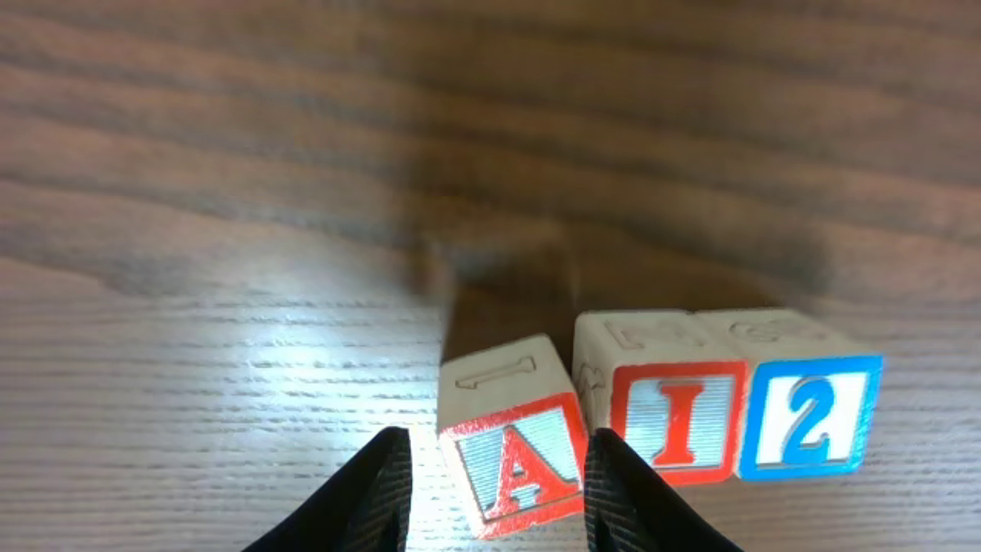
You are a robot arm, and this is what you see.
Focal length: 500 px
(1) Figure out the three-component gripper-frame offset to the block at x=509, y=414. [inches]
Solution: Right 0.2 inches, then up 0.1 inches, then forward 0.3 inches.
